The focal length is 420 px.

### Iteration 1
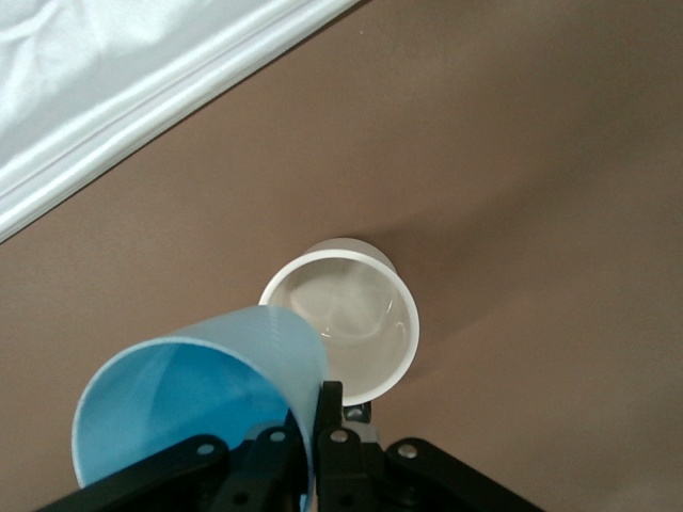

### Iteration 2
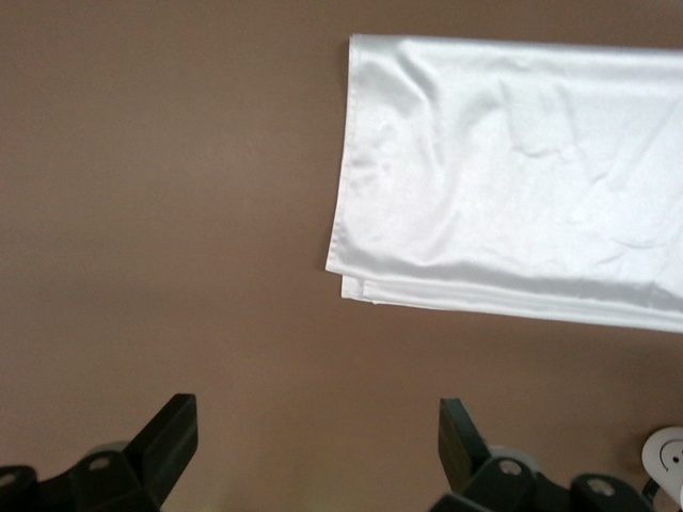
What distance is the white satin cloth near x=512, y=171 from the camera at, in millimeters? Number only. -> 547
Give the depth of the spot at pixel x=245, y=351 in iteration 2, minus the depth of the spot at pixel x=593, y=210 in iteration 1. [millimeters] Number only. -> 313
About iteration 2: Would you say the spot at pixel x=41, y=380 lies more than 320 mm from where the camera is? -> Yes.
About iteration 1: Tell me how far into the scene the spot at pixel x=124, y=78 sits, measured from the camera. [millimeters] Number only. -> 292
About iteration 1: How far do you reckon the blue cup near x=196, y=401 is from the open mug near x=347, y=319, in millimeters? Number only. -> 157
